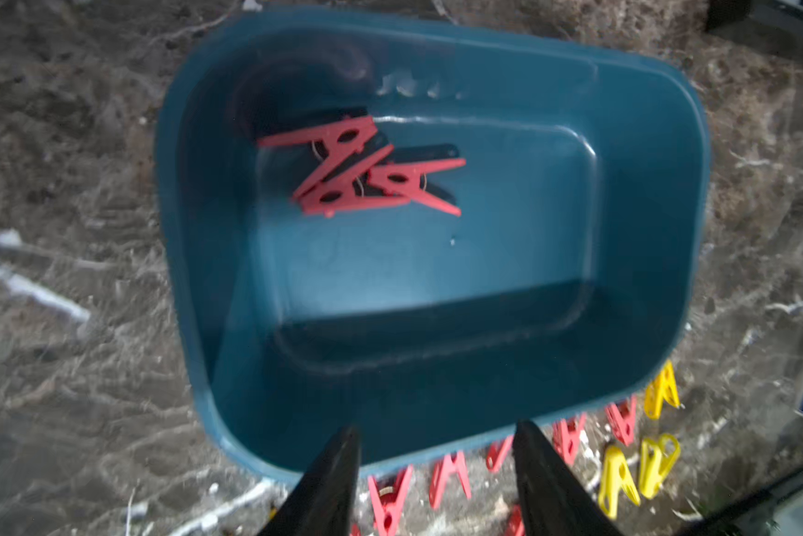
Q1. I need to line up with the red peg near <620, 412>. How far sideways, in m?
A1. Roughly 0.164 m to the right.

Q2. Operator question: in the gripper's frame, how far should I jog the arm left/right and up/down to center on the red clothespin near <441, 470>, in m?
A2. Go 0.006 m to the right and 0.127 m down.

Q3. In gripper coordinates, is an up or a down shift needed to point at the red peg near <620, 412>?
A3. For pointing at the red peg near <620, 412>, the required vertical shift in the tool frame is down.

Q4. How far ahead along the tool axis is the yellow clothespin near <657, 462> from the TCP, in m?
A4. Looks like 0.110 m.

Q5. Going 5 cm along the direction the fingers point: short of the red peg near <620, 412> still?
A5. yes

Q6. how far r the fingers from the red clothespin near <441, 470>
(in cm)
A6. About 14.3 cm straight-line.

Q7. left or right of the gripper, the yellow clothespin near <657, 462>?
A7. Easy: right.

